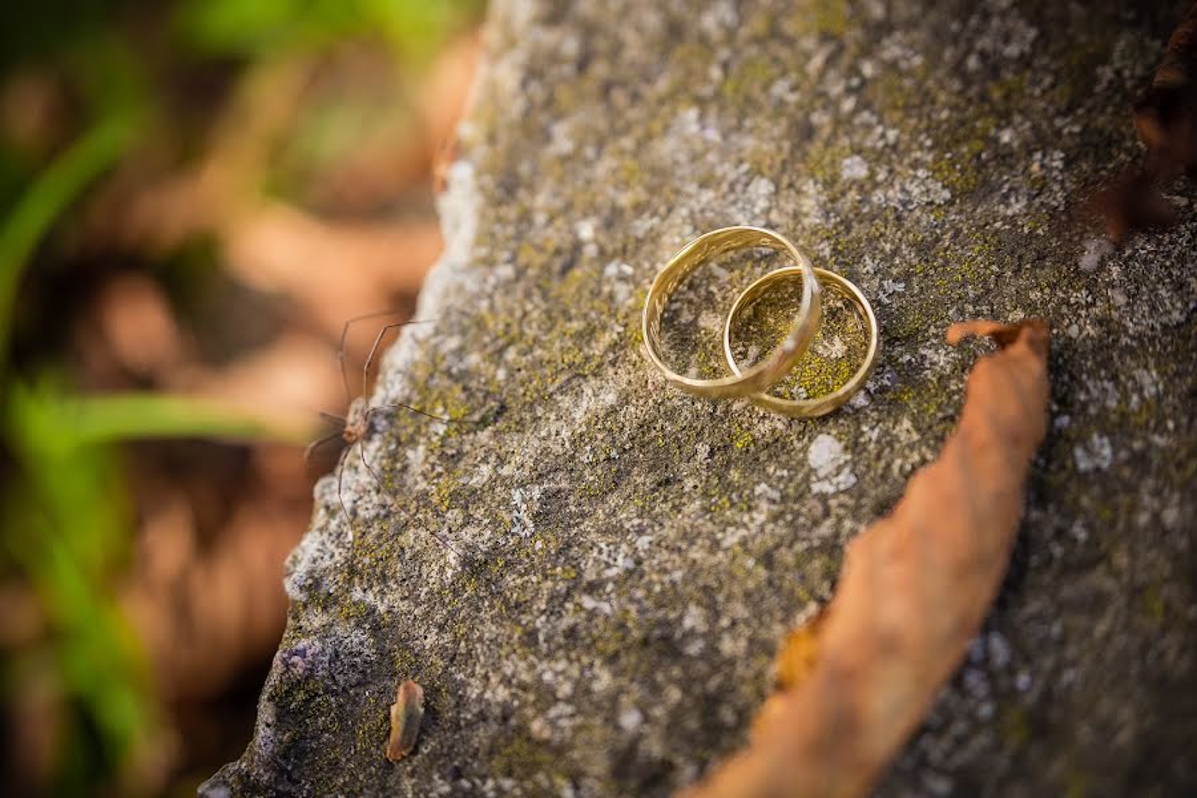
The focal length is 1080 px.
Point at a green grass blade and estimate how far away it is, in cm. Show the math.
Pixel: (169, 420)
Opposite edges: (60, 412), (313, 428)
Span in the image = √((313 − 60)² + (428 − 412)²) = 254 px
Actual span ≈ 4.1 cm
Depth = focal length × actual span ÷ span in the image = 1080 × 4.1 ÷ 254 = 17.4 cm
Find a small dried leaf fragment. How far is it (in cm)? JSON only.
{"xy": [406, 720], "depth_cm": 11.5}
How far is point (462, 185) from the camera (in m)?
0.143
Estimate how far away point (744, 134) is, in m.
0.137
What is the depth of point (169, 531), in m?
0.200
